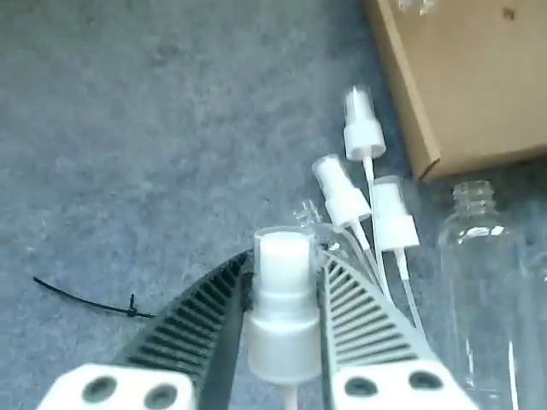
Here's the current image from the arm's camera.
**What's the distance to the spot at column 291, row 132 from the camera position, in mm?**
248

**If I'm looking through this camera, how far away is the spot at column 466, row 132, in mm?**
229

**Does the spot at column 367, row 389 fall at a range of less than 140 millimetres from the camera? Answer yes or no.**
Yes

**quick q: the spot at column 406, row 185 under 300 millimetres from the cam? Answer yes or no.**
Yes

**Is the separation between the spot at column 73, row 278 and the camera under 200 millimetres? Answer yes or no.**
No

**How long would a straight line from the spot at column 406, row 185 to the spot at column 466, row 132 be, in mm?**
46

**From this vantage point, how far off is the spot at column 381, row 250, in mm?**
212

